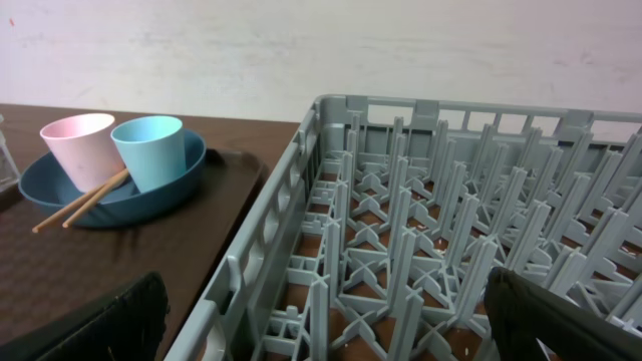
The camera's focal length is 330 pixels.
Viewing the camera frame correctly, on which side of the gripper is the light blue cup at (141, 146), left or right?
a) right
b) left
b

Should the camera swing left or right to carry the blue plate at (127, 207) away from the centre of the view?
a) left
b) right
b

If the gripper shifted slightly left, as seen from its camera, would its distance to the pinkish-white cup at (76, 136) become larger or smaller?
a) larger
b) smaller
b

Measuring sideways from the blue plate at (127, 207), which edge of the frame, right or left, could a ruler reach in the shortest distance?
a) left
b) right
a

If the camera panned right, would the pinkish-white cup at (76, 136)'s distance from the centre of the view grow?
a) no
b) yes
b

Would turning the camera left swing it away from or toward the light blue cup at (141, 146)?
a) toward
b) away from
a

